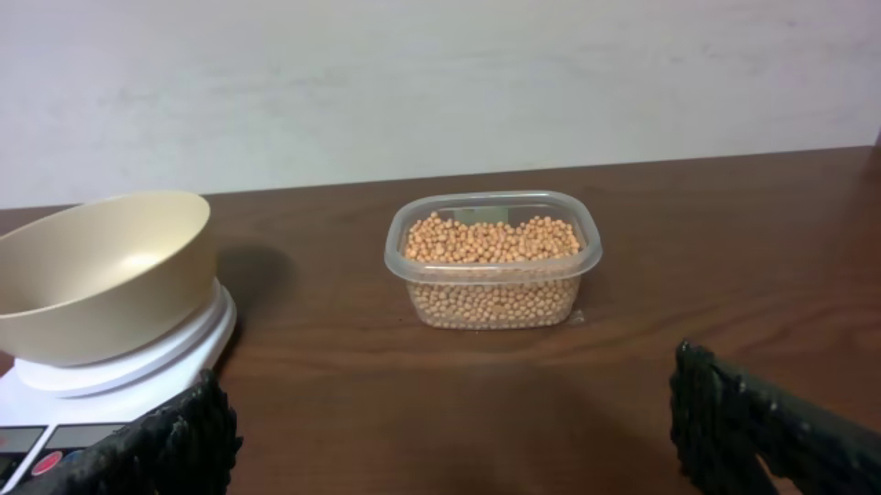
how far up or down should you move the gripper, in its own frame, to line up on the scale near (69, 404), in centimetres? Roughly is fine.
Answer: Move the gripper 15 centimetres down.
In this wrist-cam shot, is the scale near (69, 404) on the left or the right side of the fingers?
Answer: Left, as far as I can tell.
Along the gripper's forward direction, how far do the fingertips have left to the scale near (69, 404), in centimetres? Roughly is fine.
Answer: Approx. 15 centimetres.
